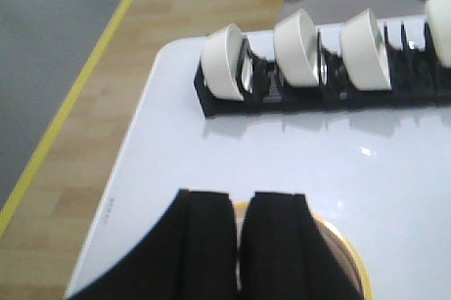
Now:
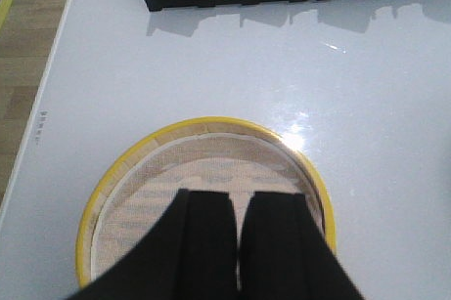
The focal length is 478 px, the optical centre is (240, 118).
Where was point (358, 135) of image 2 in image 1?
[390, 223]
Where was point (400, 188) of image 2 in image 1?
[430, 270]
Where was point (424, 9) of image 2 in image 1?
[442, 119]
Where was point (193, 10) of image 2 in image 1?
[243, 118]
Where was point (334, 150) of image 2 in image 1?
[368, 236]
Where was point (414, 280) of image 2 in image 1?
out of view
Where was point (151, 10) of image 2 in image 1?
[207, 117]
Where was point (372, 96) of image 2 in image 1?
[400, 190]
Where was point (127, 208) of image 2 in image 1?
hidden
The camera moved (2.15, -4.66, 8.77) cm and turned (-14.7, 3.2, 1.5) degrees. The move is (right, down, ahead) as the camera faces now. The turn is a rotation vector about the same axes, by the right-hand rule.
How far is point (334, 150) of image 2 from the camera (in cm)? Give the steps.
In image 1: (368, 236)
Lens distortion: small
Without the rotation = (368, 236) rotated by (14.7, -3.2, -1.5) degrees = (338, 107)
Disparity in y = 107 - 150 = -43 px
Pixels from centre = 107 - 118 = -11 px
Depth = (focal length * move down - pixels from centre * move ahead) / disparity = (478 * (-4.66) - (-11) * 8.77) / (-43) = (-2227.48 - (-96.47)) / (-43) = -2131.01 / (-43) = 49.6 cm
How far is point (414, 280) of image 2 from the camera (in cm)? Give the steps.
In image 1: out of view, so can't triangulate
Depth: about 41.5 cm
